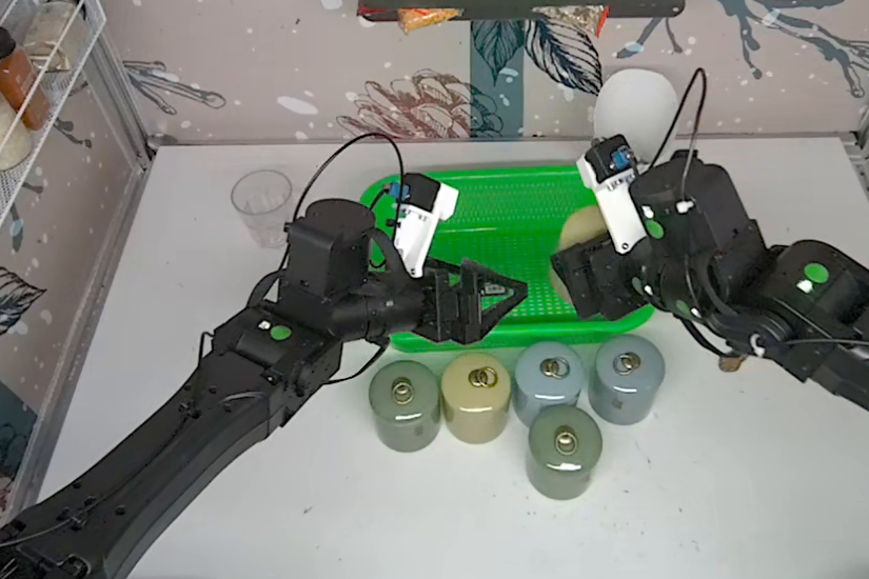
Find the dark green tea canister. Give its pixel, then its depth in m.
(405, 395), 0.847 m
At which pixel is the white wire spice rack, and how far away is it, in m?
(48, 33), 0.854 m
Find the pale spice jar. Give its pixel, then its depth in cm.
(52, 37), 85.1 cm
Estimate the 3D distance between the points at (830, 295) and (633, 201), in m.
0.14
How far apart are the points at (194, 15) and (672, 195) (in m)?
0.83
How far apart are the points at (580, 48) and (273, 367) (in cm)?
77.6
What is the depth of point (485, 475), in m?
0.89
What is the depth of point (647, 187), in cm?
55.0
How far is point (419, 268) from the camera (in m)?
0.68
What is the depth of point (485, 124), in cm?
126.4
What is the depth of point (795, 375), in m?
0.51
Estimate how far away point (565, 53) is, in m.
1.18
